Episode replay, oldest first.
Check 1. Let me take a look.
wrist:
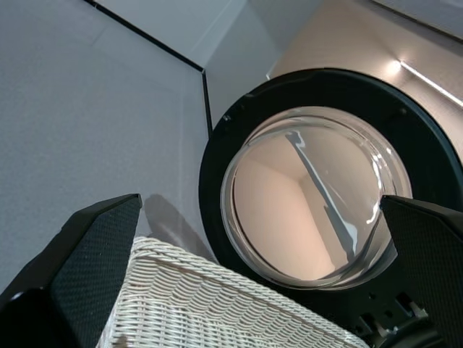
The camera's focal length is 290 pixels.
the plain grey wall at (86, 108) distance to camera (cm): 94.3
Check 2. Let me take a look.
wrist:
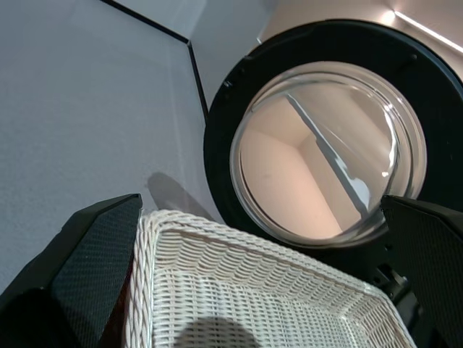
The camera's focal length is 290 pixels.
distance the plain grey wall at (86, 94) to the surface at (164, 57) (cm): 64.3
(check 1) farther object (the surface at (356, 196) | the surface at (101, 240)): surface at (356, 196)
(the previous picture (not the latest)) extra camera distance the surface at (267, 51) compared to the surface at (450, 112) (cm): 24.0
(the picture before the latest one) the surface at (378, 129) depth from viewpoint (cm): 38.7
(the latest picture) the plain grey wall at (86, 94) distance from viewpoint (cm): 92.6
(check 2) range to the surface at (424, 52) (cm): 34.8
